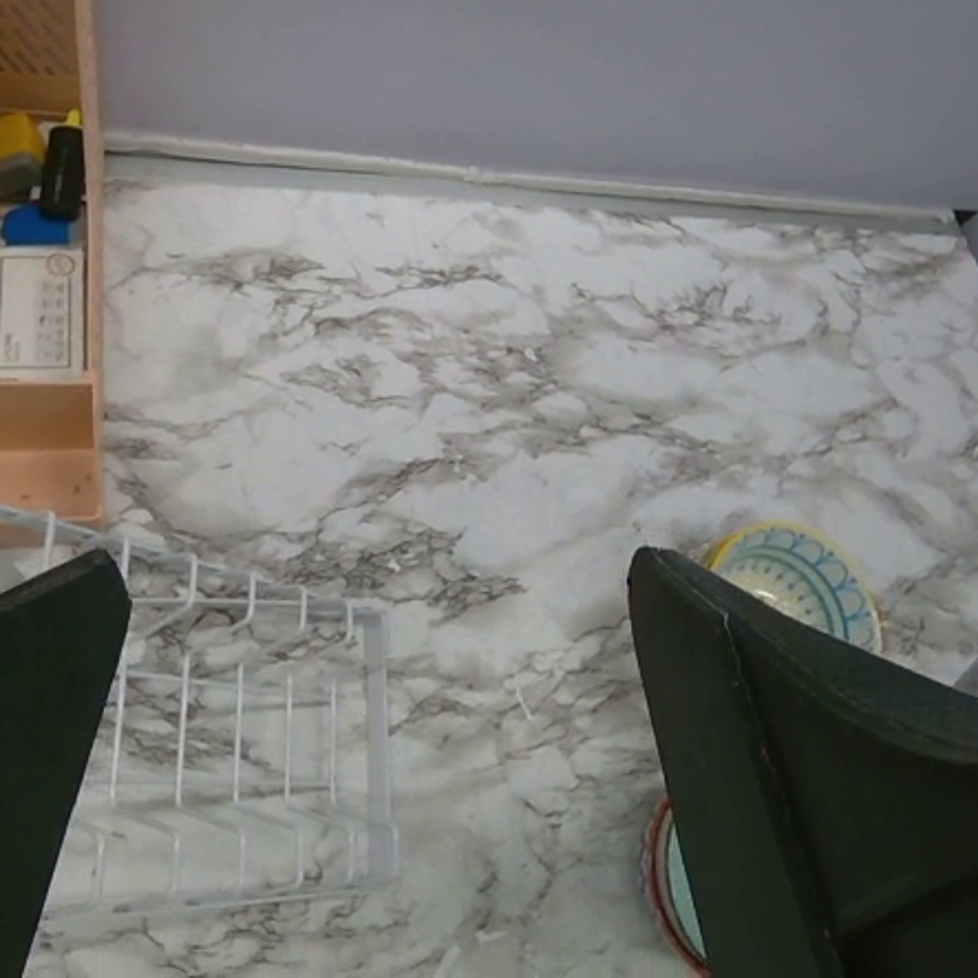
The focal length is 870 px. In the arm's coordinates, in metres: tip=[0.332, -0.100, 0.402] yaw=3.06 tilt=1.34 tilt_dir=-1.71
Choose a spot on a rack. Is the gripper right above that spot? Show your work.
Rack: pixel (237, 789)
Going straight down, the gripper lands at: (224, 788)
Gap right in the picture ≈ 0.007 m
Gap up in the picture ≈ 0.000 m
Picture right, in the arm's axes = (cos(yaw), sin(yaw)) = (cos(3.06), sin(3.06)) = (-0.997, 0.082)
Picture up, in the arm's axes = (-sin(yaw), cos(yaw)) = (-0.082, -0.997)
Move = gap right · picture right + gap up · picture up = 0.007 · (-0.997, 0.082) + 0.000 · (-0.082, -0.997) = (-0.007, 0.001) m
New position = tip + move = (0.332, -0.100) + (-0.007, 0.001) = (0.325, -0.099) m
Length of the move = √((-0.007)² + 0.001²) = 0.007 m
Lined up (within 0.02 m)? 0.007 < 0.02, so yes
